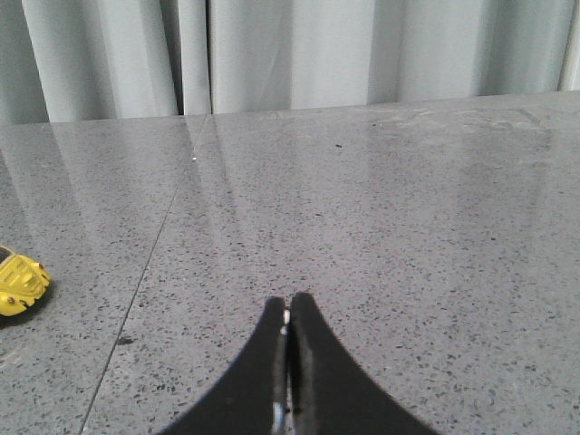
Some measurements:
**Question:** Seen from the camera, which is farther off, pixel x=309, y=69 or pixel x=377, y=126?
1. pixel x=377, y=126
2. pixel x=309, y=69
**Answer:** 2. pixel x=309, y=69

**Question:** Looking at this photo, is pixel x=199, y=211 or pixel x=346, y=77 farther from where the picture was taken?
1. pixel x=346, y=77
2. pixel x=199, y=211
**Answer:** 1. pixel x=346, y=77

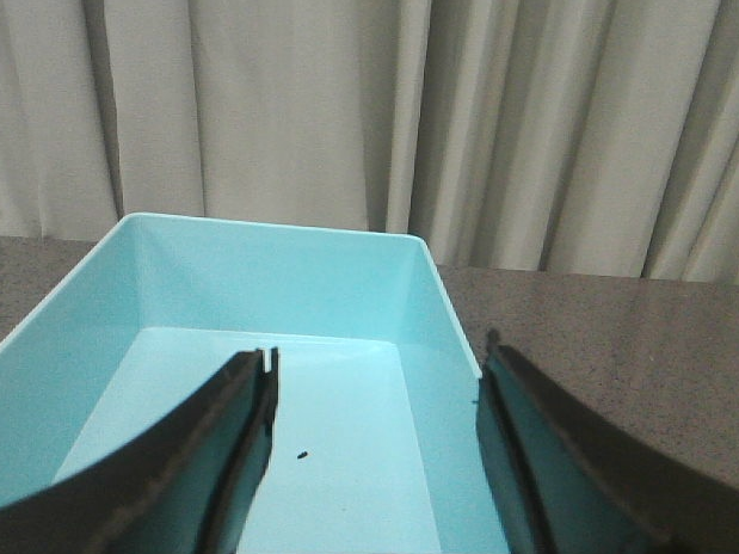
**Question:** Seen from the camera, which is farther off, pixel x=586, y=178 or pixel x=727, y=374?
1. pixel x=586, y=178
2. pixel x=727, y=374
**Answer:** 1. pixel x=586, y=178

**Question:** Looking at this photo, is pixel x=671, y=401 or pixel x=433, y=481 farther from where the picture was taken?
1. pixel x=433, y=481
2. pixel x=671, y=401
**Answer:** 2. pixel x=671, y=401

